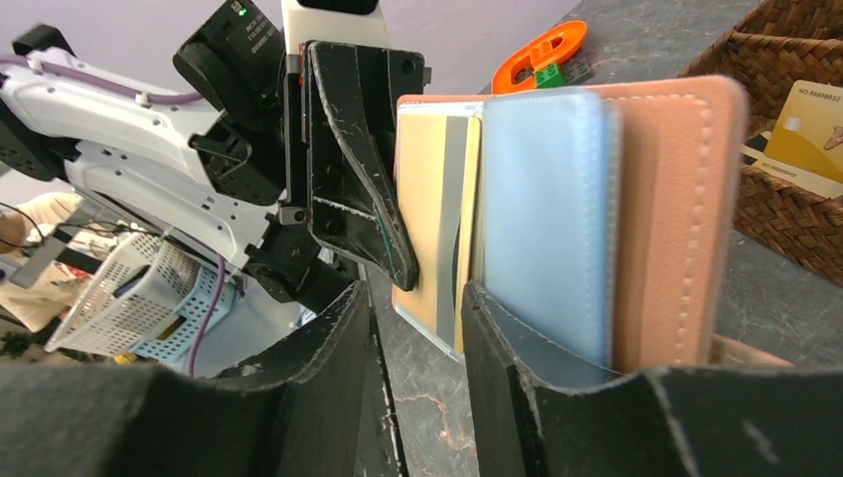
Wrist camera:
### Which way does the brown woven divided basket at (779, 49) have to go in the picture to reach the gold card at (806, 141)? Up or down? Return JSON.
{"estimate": "down"}

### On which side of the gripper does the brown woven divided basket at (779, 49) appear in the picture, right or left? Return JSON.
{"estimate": "right"}

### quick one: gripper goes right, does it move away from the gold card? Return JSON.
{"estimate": false}

